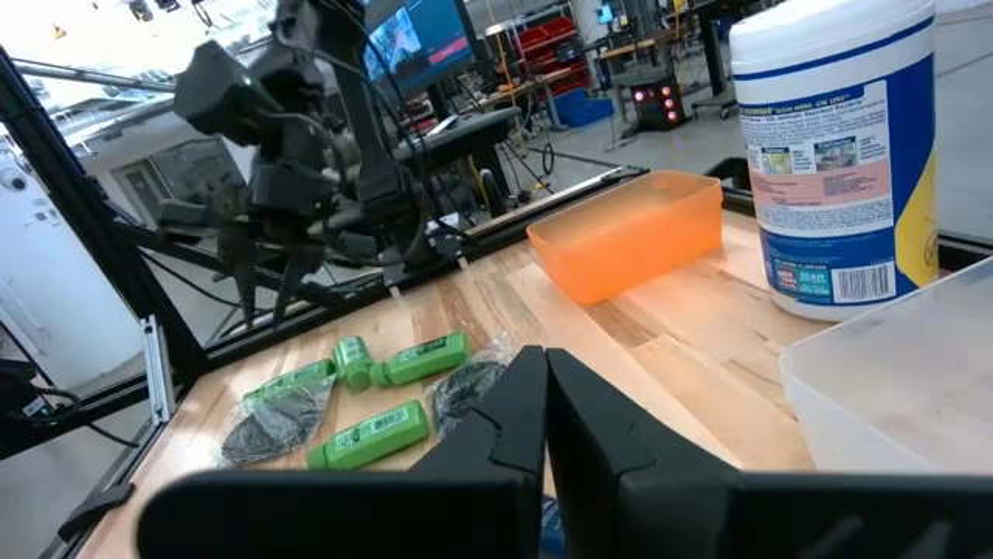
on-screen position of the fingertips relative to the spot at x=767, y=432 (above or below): Above.
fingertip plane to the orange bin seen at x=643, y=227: 0.364 m.
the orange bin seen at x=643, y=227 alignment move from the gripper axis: Right by 0.125 m, down by 0.062 m.
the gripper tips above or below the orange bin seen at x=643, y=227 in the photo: Below.
